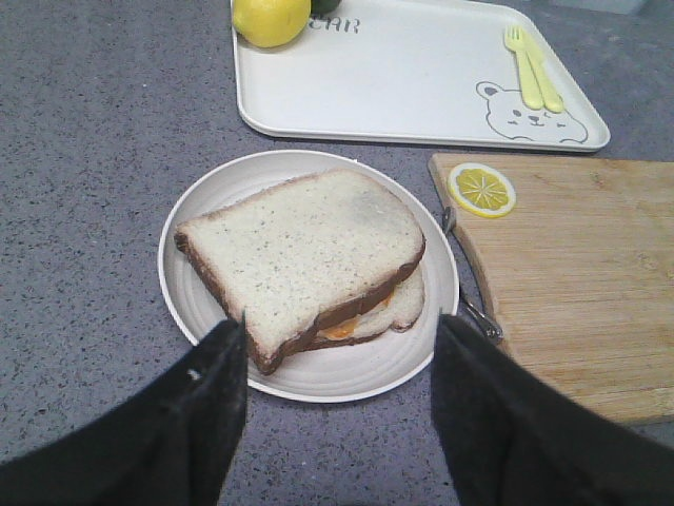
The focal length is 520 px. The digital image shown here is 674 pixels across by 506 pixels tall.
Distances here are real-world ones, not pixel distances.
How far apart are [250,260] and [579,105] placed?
44.1cm

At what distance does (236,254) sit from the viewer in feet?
1.005

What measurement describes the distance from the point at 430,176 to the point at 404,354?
0.182 metres

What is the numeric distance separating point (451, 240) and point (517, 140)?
155 mm

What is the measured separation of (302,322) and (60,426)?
13.5 centimetres

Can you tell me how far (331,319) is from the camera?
0.294 metres

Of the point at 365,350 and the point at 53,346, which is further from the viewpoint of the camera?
the point at 365,350

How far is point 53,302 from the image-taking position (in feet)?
1.021

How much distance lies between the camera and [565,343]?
35.5cm

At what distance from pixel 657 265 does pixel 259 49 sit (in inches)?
16.03

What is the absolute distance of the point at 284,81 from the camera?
492 millimetres

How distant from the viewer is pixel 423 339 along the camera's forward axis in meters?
0.339

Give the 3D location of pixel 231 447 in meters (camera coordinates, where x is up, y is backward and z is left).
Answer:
(-0.043, -0.103, 0.021)

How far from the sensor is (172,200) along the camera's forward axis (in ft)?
1.242

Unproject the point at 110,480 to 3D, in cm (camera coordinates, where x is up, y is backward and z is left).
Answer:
(-3.0, -6.2, 2.7)

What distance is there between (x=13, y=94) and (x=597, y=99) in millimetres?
589

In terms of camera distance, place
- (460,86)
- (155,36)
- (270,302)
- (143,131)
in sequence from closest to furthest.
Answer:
(270,302)
(143,131)
(155,36)
(460,86)

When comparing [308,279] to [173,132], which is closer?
[308,279]

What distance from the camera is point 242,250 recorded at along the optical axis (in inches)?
12.14

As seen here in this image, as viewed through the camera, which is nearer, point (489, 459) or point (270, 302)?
point (489, 459)

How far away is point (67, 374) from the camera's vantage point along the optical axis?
0.942 ft

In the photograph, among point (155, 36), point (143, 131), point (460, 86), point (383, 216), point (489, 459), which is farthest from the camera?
point (460, 86)

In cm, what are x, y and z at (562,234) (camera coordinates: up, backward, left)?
(-0.4, -42.2, -18.3)
